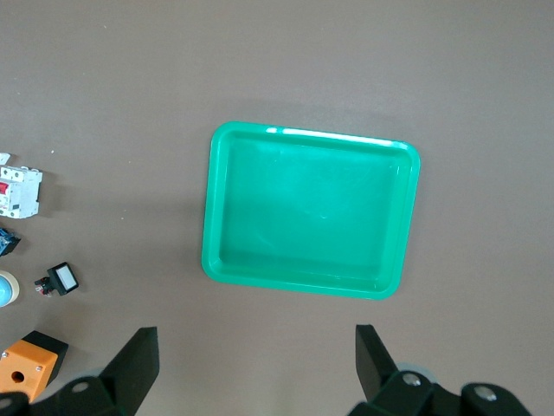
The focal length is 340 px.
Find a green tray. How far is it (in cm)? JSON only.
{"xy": [308, 208], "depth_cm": 56.6}
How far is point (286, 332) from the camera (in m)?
0.597
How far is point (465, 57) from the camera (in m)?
0.525
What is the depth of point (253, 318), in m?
0.594
